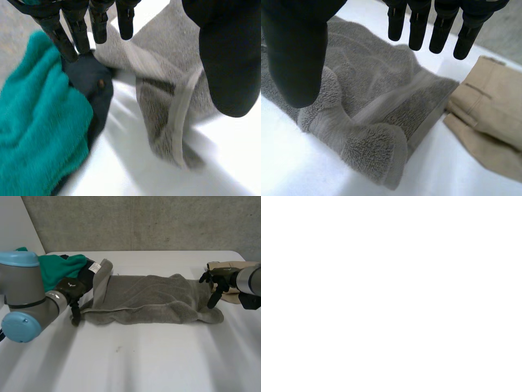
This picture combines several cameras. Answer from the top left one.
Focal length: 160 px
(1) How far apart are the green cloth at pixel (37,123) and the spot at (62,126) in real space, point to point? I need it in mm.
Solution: Approx. 29 mm
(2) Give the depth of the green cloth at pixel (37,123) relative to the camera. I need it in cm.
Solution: Approx. 19.0 cm
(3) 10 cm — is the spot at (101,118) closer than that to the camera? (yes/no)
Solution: No
